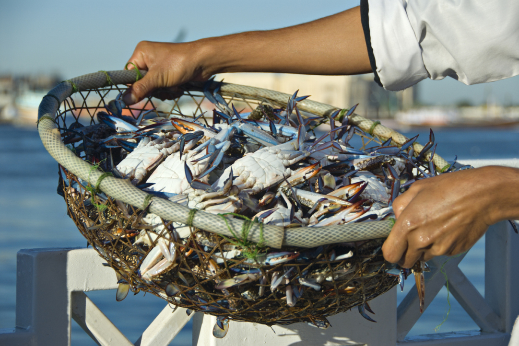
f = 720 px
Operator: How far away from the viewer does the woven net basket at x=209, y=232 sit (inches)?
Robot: ~32.6 inches
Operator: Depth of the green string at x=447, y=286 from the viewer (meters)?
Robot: ~1.206 meters
